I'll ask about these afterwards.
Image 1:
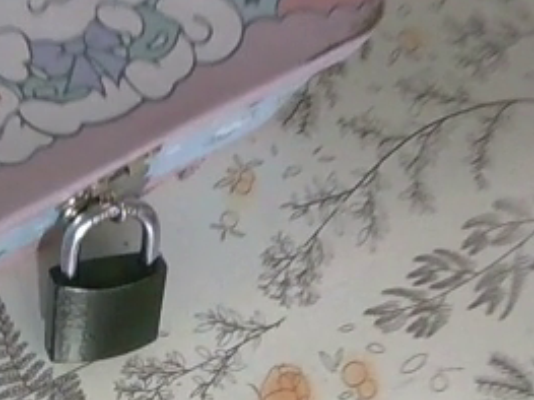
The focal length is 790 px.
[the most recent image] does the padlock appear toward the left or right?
Left
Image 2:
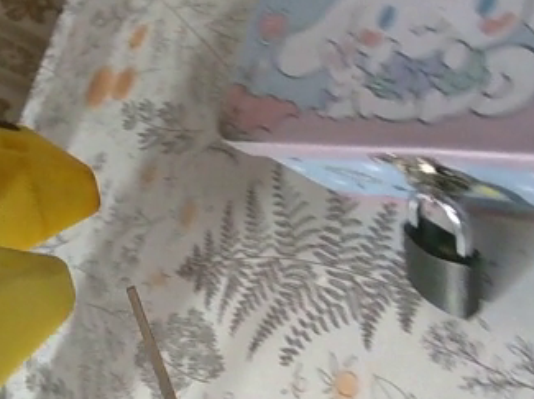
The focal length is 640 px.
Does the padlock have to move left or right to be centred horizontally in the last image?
Left
